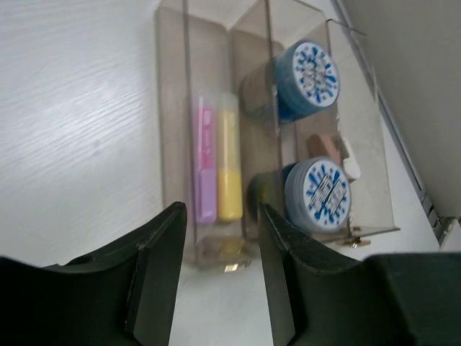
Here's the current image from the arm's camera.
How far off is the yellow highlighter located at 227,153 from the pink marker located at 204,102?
about 5.0 centimeters
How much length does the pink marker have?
about 11.5 centimeters
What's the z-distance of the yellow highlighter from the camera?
about 25.1 centimeters
